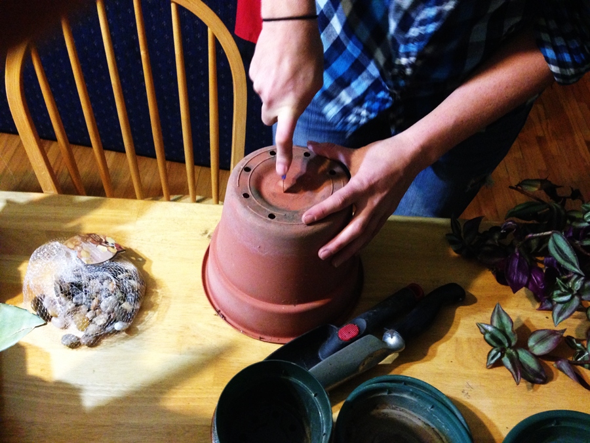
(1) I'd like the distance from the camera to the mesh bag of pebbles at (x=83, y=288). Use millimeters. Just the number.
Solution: 935
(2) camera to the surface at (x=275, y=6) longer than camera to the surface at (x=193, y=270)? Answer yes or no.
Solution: no
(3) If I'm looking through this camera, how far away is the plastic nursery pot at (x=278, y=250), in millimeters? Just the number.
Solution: 835
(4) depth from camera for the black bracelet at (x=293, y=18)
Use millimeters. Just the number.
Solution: 845
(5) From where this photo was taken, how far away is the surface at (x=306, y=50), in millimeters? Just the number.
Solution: 850
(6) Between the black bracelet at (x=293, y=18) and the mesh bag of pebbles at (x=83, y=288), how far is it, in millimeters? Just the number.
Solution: 436
